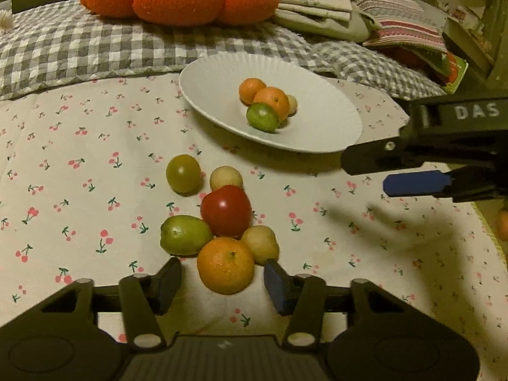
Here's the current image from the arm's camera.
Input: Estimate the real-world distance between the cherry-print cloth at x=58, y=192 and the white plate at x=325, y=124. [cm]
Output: 28.9 centimeters.
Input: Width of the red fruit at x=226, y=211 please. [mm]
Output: 34 millimeters.
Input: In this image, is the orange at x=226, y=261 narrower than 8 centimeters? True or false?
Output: True.
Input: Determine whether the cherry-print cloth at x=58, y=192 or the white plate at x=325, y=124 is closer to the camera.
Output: The cherry-print cloth.
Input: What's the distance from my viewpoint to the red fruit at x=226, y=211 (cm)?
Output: 17.9 centimeters.
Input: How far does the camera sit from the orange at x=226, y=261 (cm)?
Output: 14.8 centimeters.
